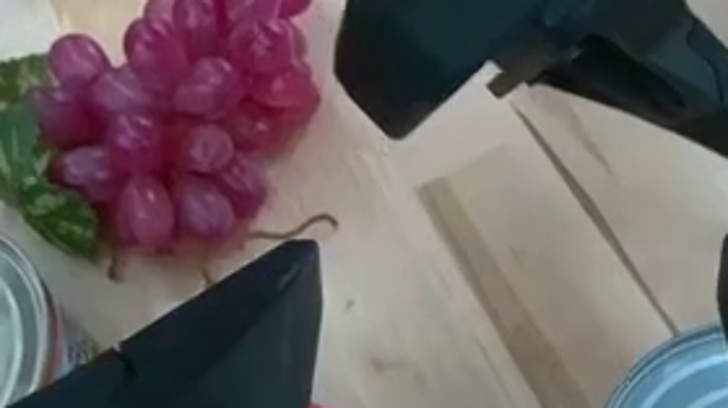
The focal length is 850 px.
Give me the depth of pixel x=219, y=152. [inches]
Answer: 10.0 inches
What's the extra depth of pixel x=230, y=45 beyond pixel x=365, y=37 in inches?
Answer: 4.0 inches
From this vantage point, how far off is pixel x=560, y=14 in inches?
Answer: 6.0 inches
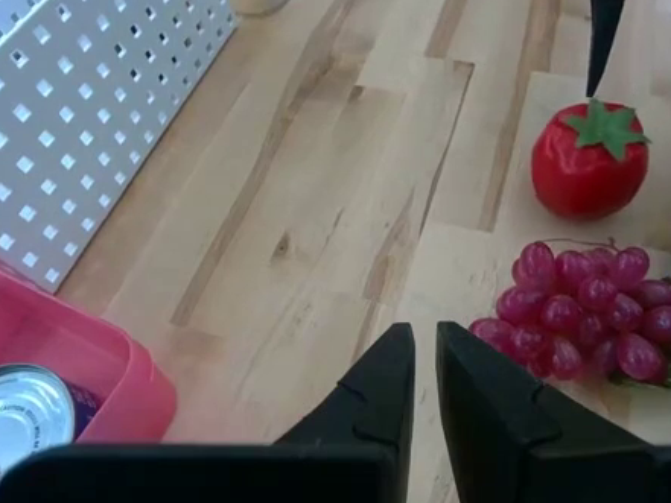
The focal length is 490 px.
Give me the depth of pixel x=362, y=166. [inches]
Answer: 13.7 inches
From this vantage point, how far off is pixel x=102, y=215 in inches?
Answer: 13.9 inches
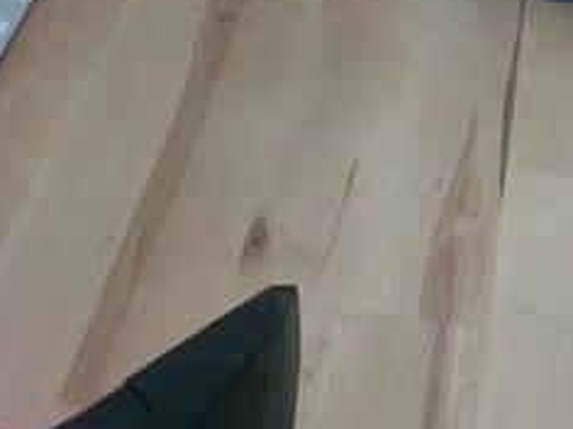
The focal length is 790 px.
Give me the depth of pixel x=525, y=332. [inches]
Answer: 9.9 inches
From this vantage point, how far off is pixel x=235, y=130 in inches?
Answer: 12.3 inches
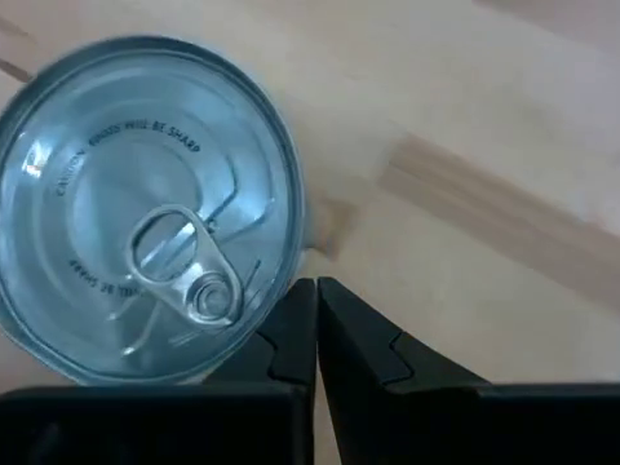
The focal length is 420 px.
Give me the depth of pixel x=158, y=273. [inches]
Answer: 4.5 inches
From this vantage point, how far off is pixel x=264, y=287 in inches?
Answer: 4.5 inches
